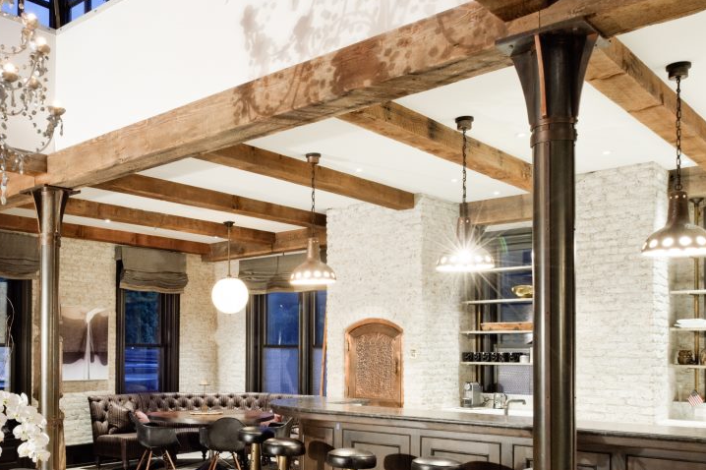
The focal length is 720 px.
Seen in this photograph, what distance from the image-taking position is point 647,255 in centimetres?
506

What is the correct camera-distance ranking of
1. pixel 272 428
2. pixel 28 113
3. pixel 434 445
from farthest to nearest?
1. pixel 272 428
2. pixel 434 445
3. pixel 28 113

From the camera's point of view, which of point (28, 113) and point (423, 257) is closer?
point (28, 113)

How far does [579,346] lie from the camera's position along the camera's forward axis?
712cm

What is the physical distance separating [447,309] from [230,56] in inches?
169

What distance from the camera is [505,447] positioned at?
15.8ft

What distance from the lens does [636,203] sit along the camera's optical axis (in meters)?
6.86

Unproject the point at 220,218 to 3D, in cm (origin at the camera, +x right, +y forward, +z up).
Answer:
(-169, 901, 20)

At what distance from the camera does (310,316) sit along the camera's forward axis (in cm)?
1015

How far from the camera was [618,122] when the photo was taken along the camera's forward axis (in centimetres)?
570

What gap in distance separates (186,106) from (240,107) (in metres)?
0.53

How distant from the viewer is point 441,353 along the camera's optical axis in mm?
7811

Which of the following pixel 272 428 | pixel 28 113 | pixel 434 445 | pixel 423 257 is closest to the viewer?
pixel 28 113

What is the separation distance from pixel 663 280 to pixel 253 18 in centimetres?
433

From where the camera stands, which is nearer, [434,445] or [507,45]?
[507,45]

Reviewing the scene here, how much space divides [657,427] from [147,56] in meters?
4.06

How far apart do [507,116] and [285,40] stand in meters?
1.82

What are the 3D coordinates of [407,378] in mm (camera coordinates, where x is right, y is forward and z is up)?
(519, 7612, -1498)

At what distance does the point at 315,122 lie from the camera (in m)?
4.66

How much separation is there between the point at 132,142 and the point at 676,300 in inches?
198

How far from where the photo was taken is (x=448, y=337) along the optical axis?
797 centimetres

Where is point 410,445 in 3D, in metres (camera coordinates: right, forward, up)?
(0.38, 5.13, -1.49)

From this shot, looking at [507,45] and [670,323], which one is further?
[670,323]
